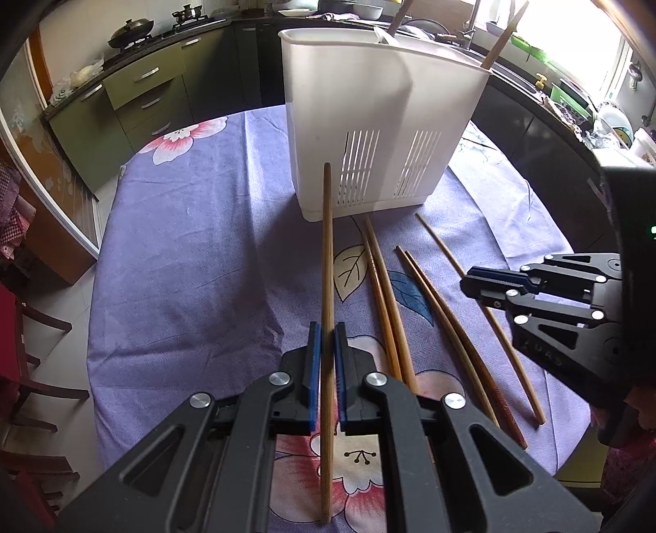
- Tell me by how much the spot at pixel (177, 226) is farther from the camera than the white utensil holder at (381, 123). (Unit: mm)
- 78 mm
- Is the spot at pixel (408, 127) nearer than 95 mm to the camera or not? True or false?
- False
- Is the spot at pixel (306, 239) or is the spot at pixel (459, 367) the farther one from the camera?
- The spot at pixel (306, 239)
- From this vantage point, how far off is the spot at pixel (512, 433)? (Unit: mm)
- 139 mm
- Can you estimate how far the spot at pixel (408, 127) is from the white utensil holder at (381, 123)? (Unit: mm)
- 21 mm
